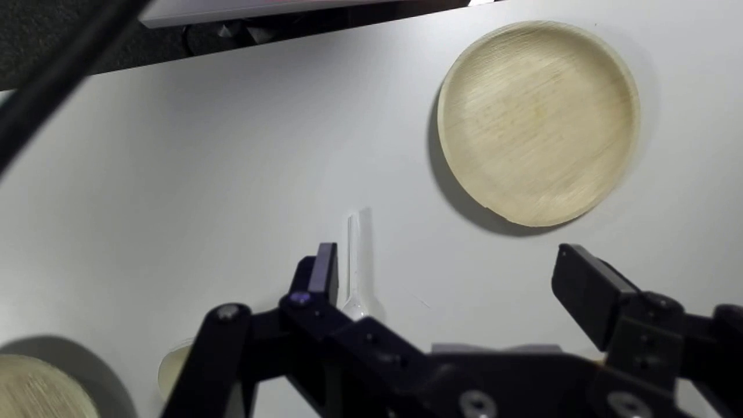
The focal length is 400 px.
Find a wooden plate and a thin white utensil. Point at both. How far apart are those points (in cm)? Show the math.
Wooden plate: at (540, 103), depth ~ 50.6 cm
Thin white utensil: at (360, 219), depth ~ 51.1 cm
Difference in the image plane ~ 27.3 cm
Depth difference = 51.1 - 50.6 = 0.5 cm
Distance = sqrt(difference in the image plane**2 + depth difference**2) = sqrt(27.3**2 + 0.5**2) = 27.3 cm
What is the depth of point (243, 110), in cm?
50.2
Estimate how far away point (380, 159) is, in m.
0.508
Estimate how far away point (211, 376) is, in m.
0.085
